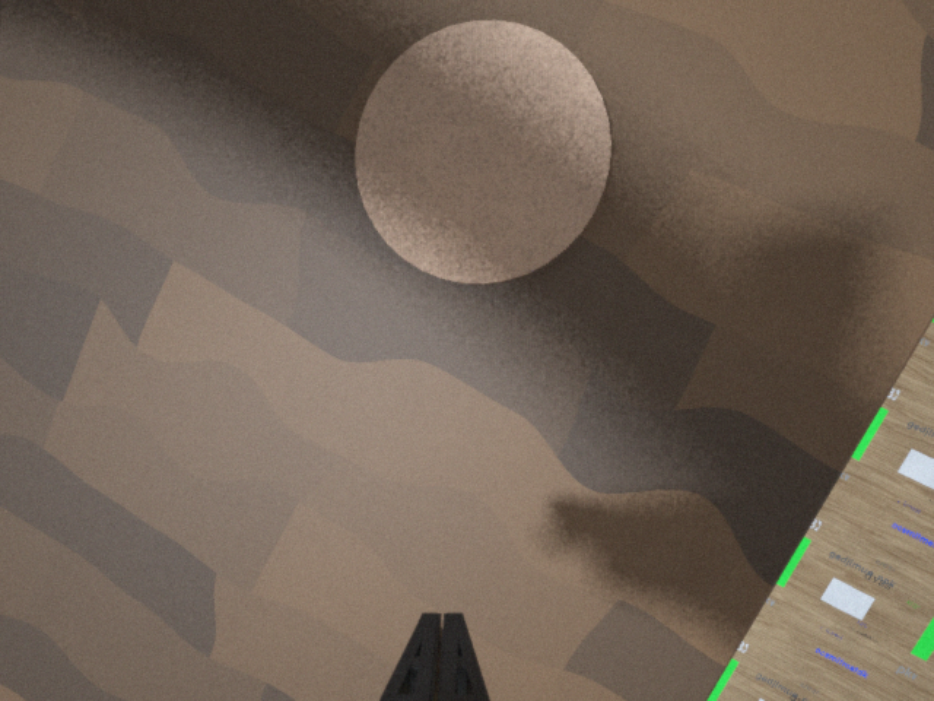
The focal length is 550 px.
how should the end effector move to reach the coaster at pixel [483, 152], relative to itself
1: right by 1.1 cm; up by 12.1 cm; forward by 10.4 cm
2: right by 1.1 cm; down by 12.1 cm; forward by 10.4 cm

1

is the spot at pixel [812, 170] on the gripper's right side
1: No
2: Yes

2

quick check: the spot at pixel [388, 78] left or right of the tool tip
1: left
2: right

1

